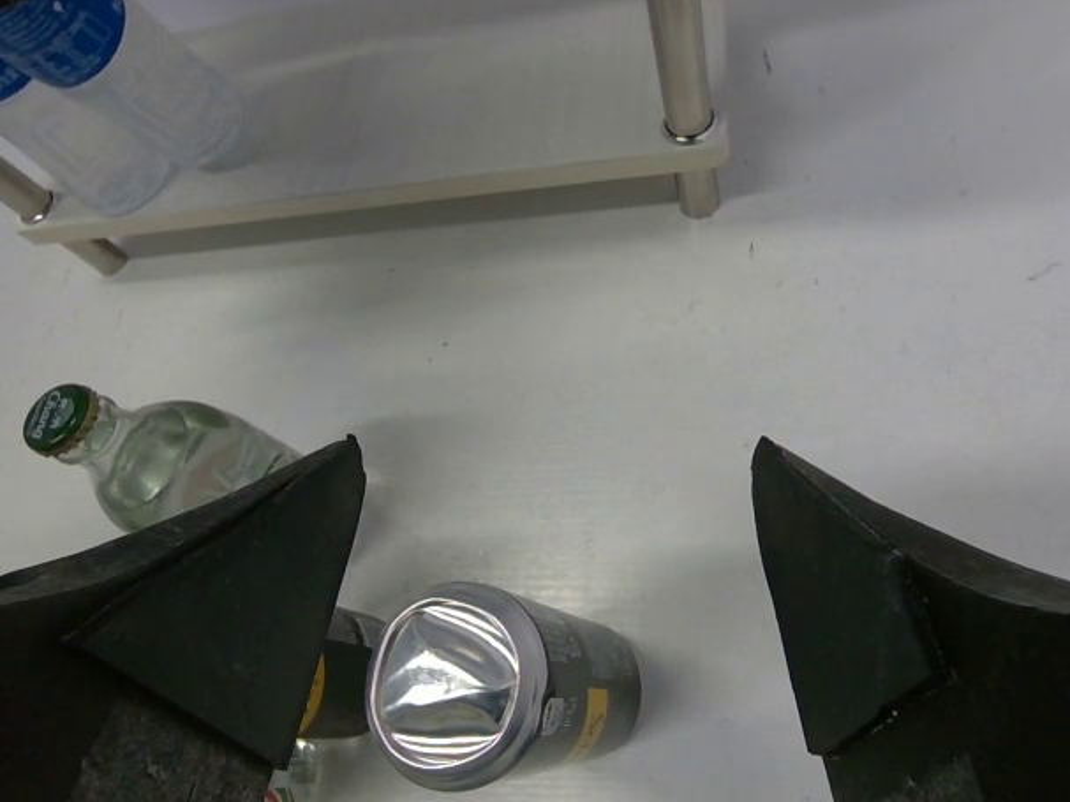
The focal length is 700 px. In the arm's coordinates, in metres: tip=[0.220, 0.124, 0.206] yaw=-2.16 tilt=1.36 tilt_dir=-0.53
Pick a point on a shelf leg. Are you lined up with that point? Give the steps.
Shelf leg: pixel (663, 0)
Where the gripper would land if it went straight down: (679, 608)
Offset right in the image ~ 0.027 m, after correcting for the viewing angle (in raw pixels, the point is left of the landing spot)
Offset up in the image ~ 0.235 m
Image right, in the arm's axes = (cos(yaw), sin(yaw)) = (cos(-2.16), sin(-2.16)) = (-0.556, -0.831)
Image up, in the arm's axes = (-sin(yaw), cos(yaw)) = (0.831, -0.556)
Move = offset right * image right + offset up * image up = 0.027 * (-0.556, -0.831) + 0.235 * (0.831, -0.556) = (0.180, -0.153) m
New position = tip + move = (0.220, 0.124) + (0.180, -0.153) = (0.400, -0.029) m
Length of the move = sqrt(0.180**2 + (-0.153)**2) = 0.236 m
Lined up (within 0.02 m)? 0.236 >= 0.02, so no
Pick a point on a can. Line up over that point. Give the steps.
Can: pixel (490, 686)
Where the gripper would land if it went straight down: (679, 608)
Offset right in the image ~ -0.034 m
Offset up in the image ~ -0.042 m
Image right, in the arm's axes = (cos(yaw), sin(yaw)) = (cos(-2.16), sin(-2.16)) = (-0.556, -0.831)
Image up, in the arm's axes = (-sin(yaw), cos(yaw)) = (0.831, -0.556)
Move = offset right * image right + offset up * image up = -0.034 * (-0.556, -0.831) + (-0.042) * (0.831, -0.556) = (-0.016, 0.052) m
New position = tip + move = (0.220, 0.124) + (-0.016, 0.052) = (0.204, 0.176) m
Length of the move = sqrt((-0.016)**2 + 0.052**2) = 0.054 m
Lined up before the move (within 0.02 m)? 0.054 >= 0.02, so no
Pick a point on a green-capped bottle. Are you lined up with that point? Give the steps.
Green-capped bottle: pixel (163, 459)
Where the gripper would land if it went straight down: (679, 608)
Offset right in the image ~ -0.183 m
Offset up in the image ~ 0.042 m
Image right, in the arm's axes = (cos(yaw), sin(yaw)) = (cos(-2.16), sin(-2.16)) = (-0.556, -0.831)
Image up, in the arm's axes = (-sin(yaw), cos(yaw)) = (0.831, -0.556)
Move = offset right * image right + offset up * image up = -0.183 * (-0.556, -0.831) + 0.042 * (0.831, -0.556) = (0.137, 0.129) m
New position = tip + move = (0.220, 0.124) + (0.137, 0.129) = (0.357, 0.253) m
Length of the move = sqrt(0.137**2 + 0.129**2) = 0.188 m
Lined up (within 0.02 m)? 0.188 >= 0.02, so no
